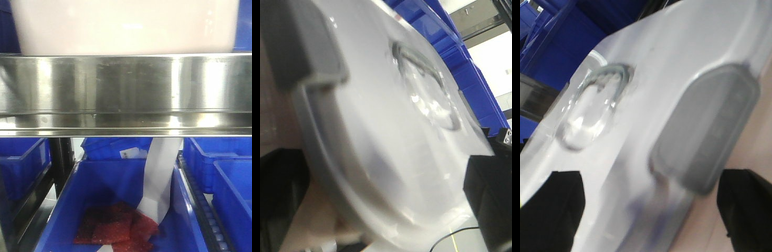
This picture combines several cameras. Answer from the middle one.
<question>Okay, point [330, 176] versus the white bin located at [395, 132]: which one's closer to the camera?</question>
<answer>point [330, 176]</answer>
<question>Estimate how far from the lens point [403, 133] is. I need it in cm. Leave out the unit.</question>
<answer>15.2</answer>
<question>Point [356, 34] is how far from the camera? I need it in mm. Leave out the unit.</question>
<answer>163</answer>
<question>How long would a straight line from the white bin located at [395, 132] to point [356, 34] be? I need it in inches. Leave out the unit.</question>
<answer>2.7</answer>
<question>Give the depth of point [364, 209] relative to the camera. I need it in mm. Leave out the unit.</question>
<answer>104</answer>
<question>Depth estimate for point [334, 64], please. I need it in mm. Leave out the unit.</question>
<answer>113</answer>
